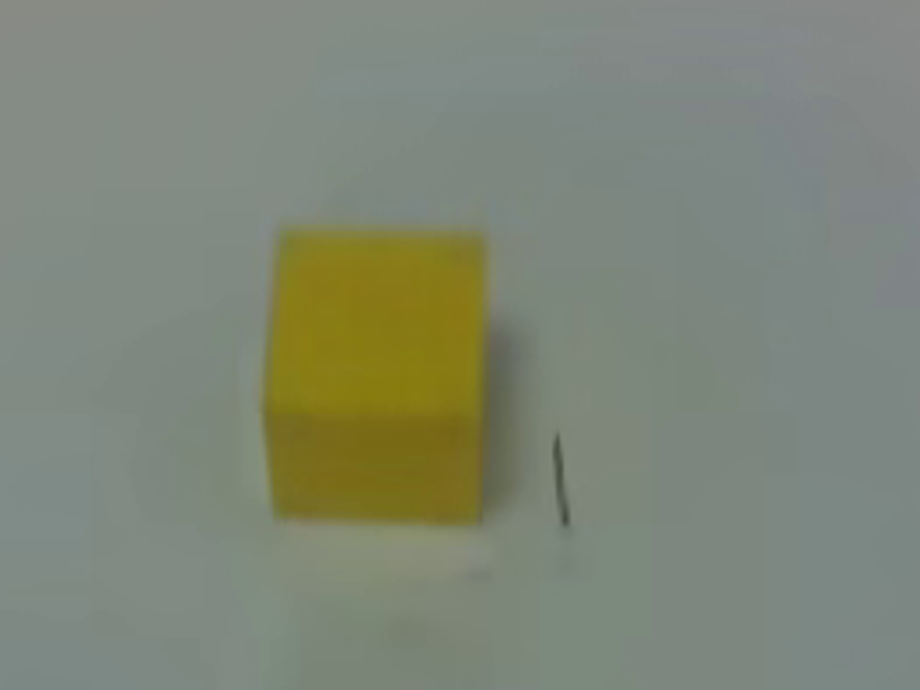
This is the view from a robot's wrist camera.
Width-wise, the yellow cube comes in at 3.4 cm.
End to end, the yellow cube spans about 4.8 cm.
